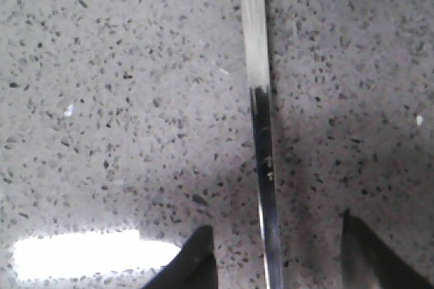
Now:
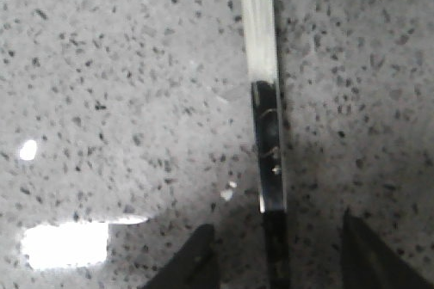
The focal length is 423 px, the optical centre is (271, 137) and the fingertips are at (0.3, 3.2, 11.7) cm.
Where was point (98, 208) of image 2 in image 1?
[124, 158]
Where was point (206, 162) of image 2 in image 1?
[210, 120]
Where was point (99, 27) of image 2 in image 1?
[128, 14]
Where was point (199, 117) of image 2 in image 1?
[205, 85]
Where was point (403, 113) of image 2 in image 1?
[365, 82]
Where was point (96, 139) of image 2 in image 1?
[124, 102]
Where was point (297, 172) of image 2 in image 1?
[283, 128]
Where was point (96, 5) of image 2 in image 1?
out of view
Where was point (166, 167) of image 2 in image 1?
[179, 124]
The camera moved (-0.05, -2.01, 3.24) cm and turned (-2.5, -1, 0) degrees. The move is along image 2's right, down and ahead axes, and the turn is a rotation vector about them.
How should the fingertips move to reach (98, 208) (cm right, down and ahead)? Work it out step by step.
Same point in image 1: (124, 158)
Lens distortion: small
With the camera's turn undone = (124, 158) rotated by (2.5, 1, 0) degrees = (132, 139)
Shift in y = 139 − 208 = -69 px
Pixels from centre = 139 − 137 = 2 px
Depth = (focal length × move down − pixels from centre × move ahead) ÷ shift = (423 × (-2.01) − 2 × 3.24) ÷ (-69) = (-850.23 − 6.48) ÷ (-69) = -856.71 ÷ (-69) = 12.4 cm
Right of the camera = (x − centre x) × depth ÷ focal length = (98 − 271) × 12.4 ÷ 423 = -5.1 cm
Down from the camera = (y − centre y) × depth ÷ focal length = (208 − 137) × 12.4 ÷ 423 = 2.1 cm
Offset = (right, down, depth) − fingertips = (-5.1, 2.1, 12.4) − (0.3, 3.2, 11.7) = (-5.4, -1.1, 0.7) cm
Between the fingers? no
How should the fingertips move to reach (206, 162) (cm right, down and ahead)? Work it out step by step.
Same point in image 1: (210, 120)
Lens distortion: small
With the camera's turn undone = (210, 120) rotated by (2.5, 1, 0) degrees = (217, 102)
Shift in y = 102 − 162 = -60 px
Pixels from centre = 102 − 137 = -35 px
Depth = (focal length × move down − pixels from centre × move ahead) ÷ shift = (423 × (-2.01) − (-35) × 3.24) ÷ (-60) = (-850.23 − (-113.4)) ÷ (-60) = -736.83 ÷ (-60) = 12.3 cm
Right of the camera = (x − centre x) × depth ÷ focal length = (206 − 271) × 12.3 ÷ 423 = -1.9 cm
Down from the camera = (y − centre y) × depth ÷ focal length = (162 − 137) × 12.3 ÷ 423 = 0.7 cm
Offset = (right, down, depth) − fingertips = (-1.9, 0.7, 12.3) − (0.3, 3.2, 11.7) = (-2.2, -2.5, 0.6) cm
Between the fingers? no
